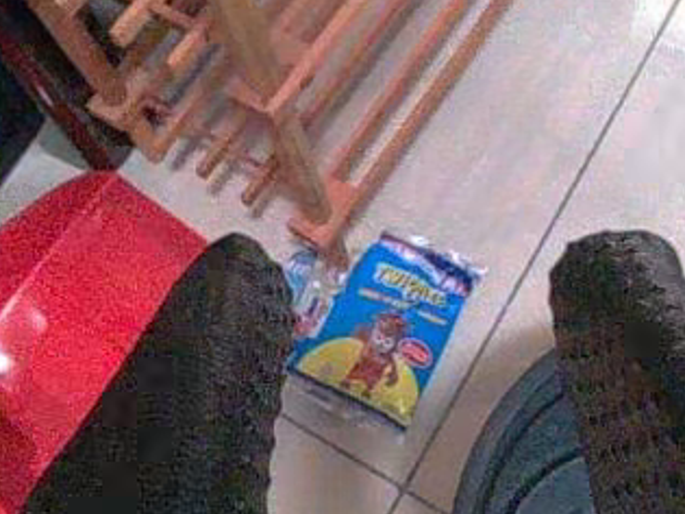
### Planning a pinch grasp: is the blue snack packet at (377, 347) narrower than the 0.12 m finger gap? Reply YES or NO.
YES

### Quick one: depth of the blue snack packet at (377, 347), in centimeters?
69.6 cm

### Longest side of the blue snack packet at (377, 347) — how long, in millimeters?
141 mm

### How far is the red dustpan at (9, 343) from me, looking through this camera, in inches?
30.3 in

